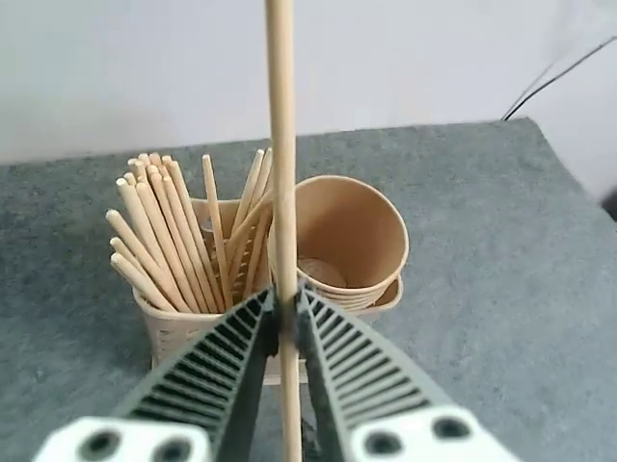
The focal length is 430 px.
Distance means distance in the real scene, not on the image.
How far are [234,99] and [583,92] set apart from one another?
1.794 feet

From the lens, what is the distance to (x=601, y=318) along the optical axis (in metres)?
0.474

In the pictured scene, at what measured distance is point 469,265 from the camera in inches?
18.90

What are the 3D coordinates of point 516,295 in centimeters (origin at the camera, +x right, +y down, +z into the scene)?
(22.4, 6.9, 46.9)

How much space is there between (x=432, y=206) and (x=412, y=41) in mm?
185

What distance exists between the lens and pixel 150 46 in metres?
0.376

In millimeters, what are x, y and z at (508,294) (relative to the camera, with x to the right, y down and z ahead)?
(215, 67, 467)

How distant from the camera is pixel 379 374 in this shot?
0.299 ft

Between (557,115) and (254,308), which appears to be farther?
(557,115)

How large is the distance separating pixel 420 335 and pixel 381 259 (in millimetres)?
175

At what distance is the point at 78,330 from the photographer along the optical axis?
1.156 ft

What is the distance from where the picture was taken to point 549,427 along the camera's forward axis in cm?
39.0

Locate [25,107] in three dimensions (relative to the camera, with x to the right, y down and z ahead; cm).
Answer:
(-24.5, -10.8, 38.0)

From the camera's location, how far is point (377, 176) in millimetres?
529

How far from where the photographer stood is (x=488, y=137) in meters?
0.624

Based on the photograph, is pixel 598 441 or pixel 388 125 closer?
pixel 598 441

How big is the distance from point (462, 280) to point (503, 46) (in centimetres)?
29.3

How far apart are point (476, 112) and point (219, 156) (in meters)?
0.374

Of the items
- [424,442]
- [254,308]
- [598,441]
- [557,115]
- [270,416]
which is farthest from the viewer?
[557,115]

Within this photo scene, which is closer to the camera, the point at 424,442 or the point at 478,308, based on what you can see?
the point at 424,442

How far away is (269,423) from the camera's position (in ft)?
1.126

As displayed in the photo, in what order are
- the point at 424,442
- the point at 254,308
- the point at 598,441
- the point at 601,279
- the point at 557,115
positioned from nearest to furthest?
1. the point at 424,442
2. the point at 254,308
3. the point at 598,441
4. the point at 601,279
5. the point at 557,115

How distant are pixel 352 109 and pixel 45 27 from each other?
1.042 feet
